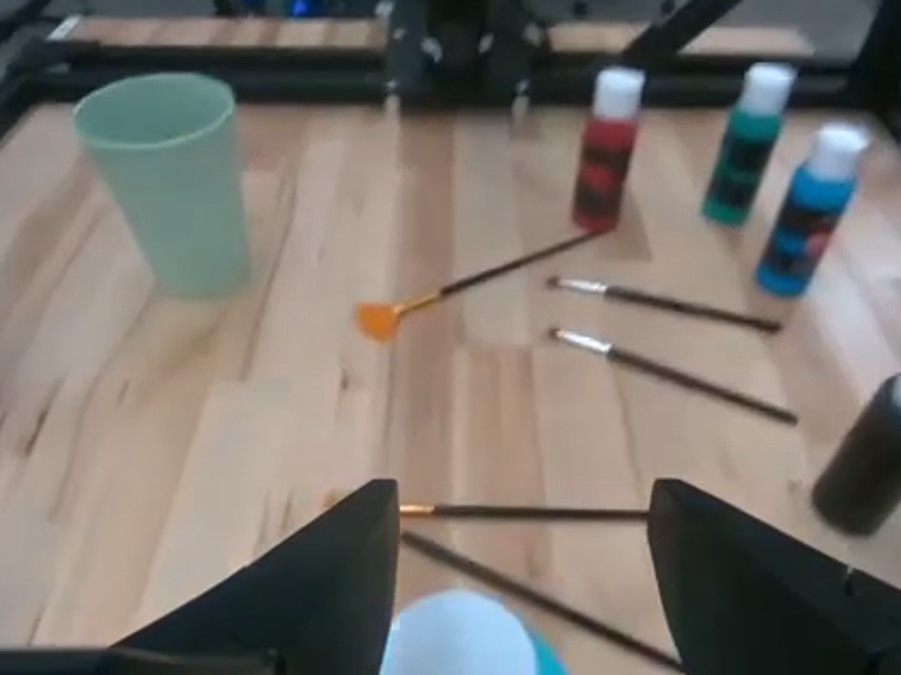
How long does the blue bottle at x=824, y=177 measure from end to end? 10.5 cm
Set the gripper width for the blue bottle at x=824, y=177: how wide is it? 3.1 cm
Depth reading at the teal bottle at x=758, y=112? 43.3 cm
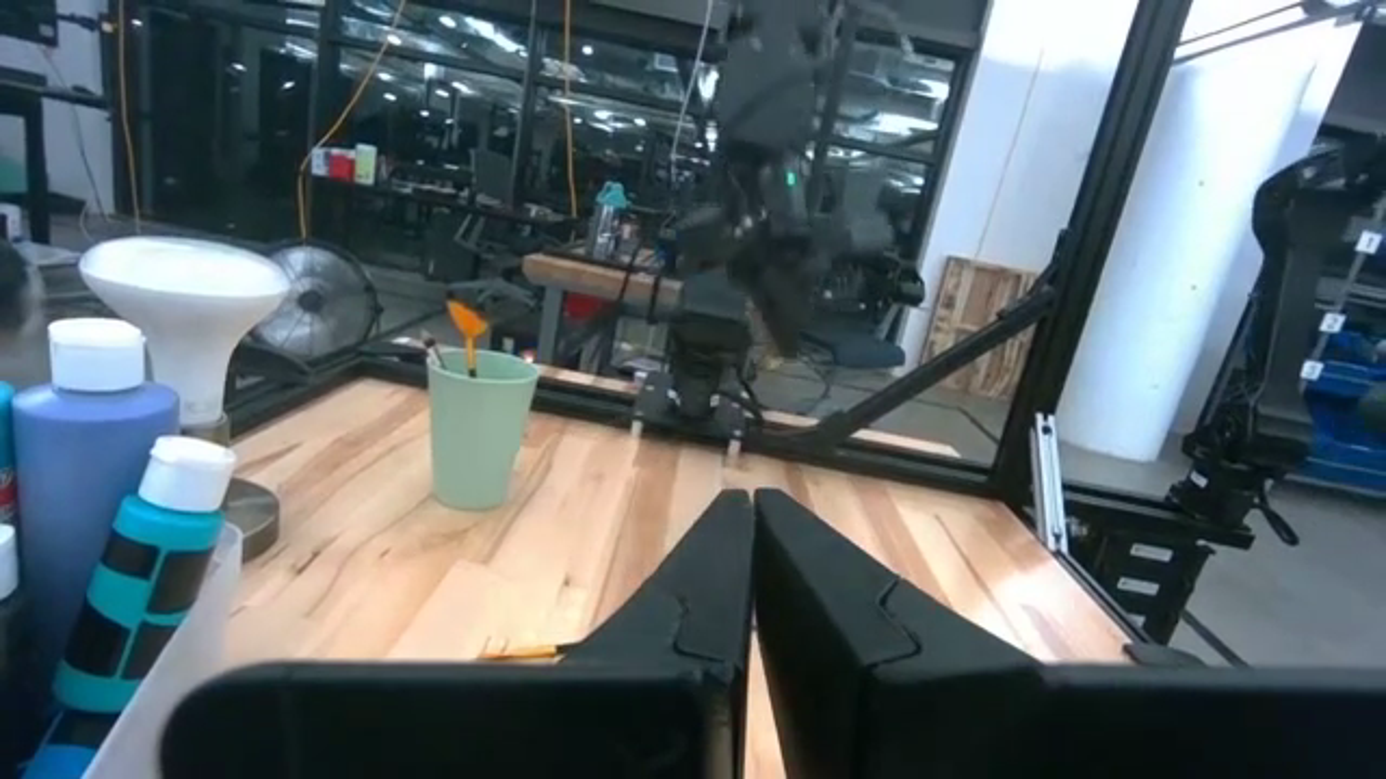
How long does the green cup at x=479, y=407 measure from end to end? 12.3 cm
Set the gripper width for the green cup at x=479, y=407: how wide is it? 6.6 cm
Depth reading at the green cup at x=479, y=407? 49.4 cm
